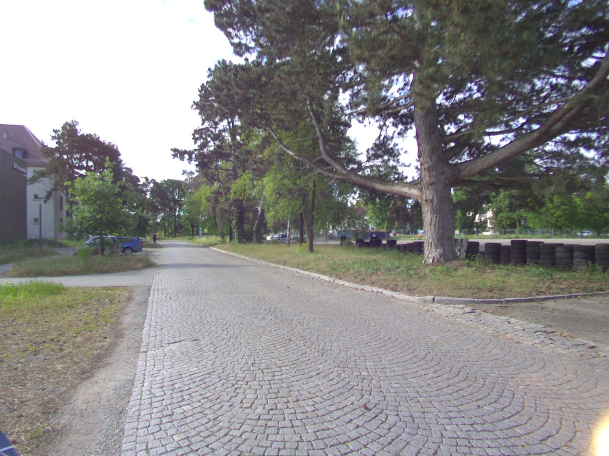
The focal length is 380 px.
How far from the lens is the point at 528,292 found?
8719 millimetres

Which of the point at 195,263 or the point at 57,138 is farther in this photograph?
the point at 57,138

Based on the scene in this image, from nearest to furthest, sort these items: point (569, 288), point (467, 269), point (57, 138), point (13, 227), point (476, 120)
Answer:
point (476, 120) < point (569, 288) < point (467, 269) < point (13, 227) < point (57, 138)

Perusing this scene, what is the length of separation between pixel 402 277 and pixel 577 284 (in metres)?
3.93

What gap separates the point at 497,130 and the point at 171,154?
29.2 metres

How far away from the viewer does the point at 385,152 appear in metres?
19.1

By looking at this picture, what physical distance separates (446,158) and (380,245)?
11.1m

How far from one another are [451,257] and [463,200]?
7.43m

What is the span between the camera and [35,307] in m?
7.48

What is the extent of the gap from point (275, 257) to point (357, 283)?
9.73 m

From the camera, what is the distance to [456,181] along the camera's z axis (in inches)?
501

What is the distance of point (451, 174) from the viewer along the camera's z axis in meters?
12.3

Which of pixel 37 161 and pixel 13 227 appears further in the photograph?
pixel 37 161

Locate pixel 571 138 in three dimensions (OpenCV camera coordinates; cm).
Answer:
(1027, -338, 1543)

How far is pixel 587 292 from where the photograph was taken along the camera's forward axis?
893cm

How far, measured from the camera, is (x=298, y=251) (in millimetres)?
23324

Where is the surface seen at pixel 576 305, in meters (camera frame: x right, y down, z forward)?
(5.25, 1.46, 7.77)

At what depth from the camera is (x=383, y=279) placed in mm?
10609

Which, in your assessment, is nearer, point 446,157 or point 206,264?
point 446,157

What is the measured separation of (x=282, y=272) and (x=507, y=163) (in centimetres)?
930

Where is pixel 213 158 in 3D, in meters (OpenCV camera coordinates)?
(-9.97, -7.38, 40.77)

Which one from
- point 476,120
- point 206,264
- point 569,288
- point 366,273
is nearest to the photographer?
point 476,120

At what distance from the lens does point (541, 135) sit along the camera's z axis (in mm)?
10923
